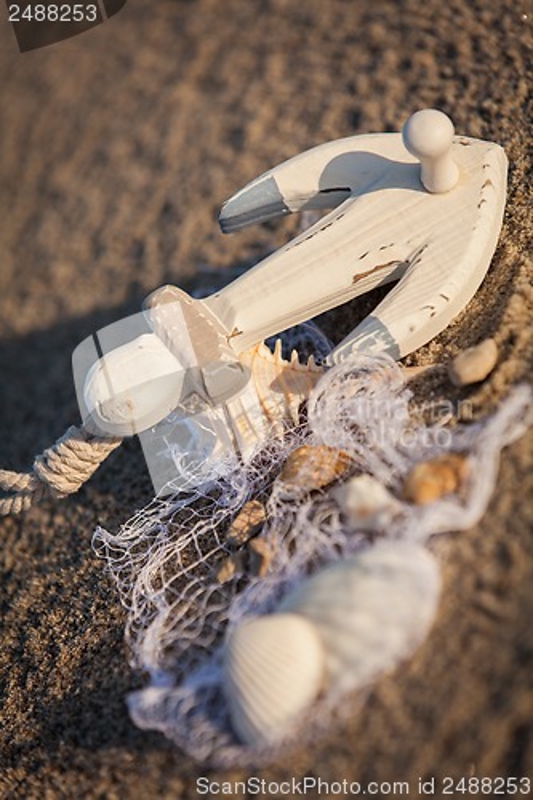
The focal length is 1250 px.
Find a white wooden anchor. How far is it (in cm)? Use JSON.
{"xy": [320, 269], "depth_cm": 47.5}
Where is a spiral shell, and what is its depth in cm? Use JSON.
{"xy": [280, 381], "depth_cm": 48.3}
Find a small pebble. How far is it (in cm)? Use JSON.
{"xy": [314, 466], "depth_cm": 44.8}
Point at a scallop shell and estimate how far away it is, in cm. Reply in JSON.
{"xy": [368, 610], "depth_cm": 37.6}
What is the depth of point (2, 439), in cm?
61.6
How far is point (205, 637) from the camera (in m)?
0.430
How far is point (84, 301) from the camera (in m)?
0.630
